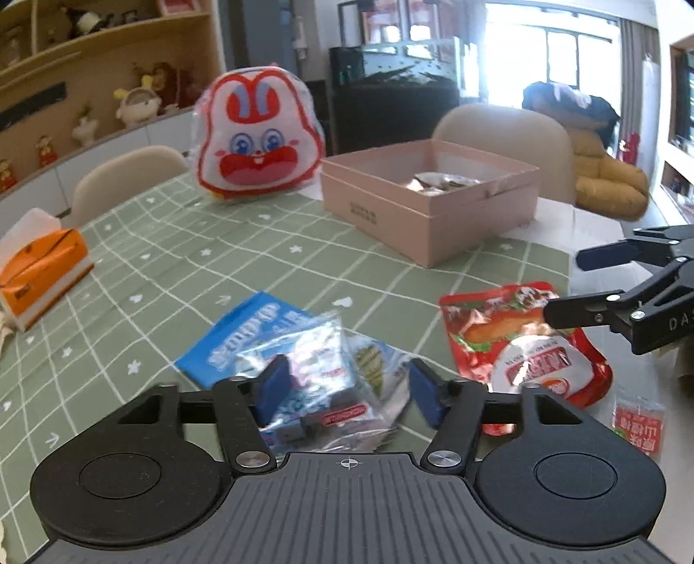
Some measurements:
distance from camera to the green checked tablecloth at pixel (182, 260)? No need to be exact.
35 cm

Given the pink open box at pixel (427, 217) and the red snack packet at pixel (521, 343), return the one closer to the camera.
The red snack packet

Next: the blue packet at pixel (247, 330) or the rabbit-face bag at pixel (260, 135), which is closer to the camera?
The blue packet

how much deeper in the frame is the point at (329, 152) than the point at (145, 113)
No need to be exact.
132 cm

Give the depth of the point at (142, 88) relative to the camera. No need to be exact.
103 cm

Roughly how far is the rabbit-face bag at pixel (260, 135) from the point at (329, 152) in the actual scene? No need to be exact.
211 cm

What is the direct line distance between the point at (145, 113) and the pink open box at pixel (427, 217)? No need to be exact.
141 cm

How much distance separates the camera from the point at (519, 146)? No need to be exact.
65 cm

